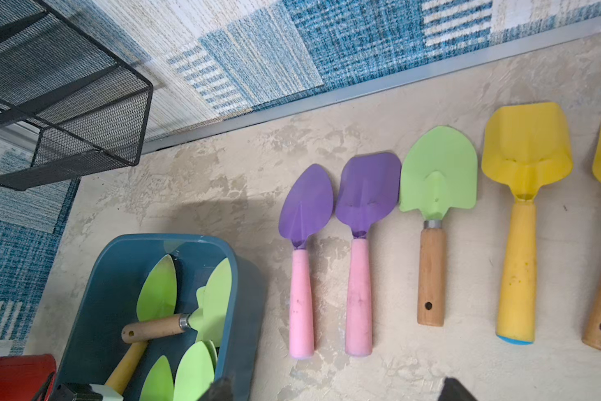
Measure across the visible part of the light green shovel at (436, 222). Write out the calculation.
Real size ≈ 19.2 cm
Opposite edges: (432, 325), (441, 126)
Size in the image = √((441 − 432)² + (325 − 126)²) = 199 px
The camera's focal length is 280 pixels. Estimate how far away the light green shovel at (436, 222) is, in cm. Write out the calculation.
Depth = focal length × real size ÷ size in the image = 280 × 19.2 ÷ 199 = 27.0 cm
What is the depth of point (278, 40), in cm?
34.5
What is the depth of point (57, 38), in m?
0.373
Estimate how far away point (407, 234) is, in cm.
28.2
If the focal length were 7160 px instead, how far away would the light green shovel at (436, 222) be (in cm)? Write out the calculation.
Depth = focal length × real size ÷ size in the image = 7160 × 19.2 ÷ 199 = 690.8 cm
